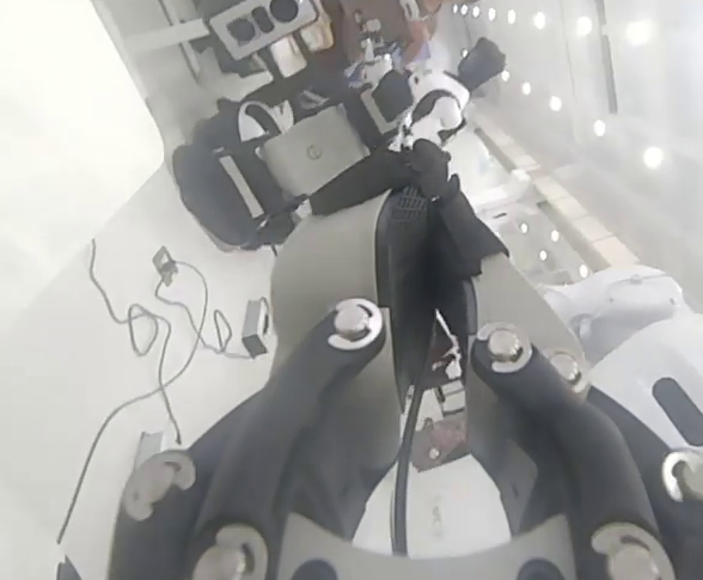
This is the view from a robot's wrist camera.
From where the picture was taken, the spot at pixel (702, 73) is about 4364 millimetres away.
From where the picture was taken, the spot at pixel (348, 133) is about 309 millimetres away.
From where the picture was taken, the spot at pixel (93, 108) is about 632 millimetres away.
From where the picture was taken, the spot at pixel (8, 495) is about 852 millimetres away.
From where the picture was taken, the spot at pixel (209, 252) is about 2483 millimetres away.
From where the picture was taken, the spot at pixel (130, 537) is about 80 millimetres away.
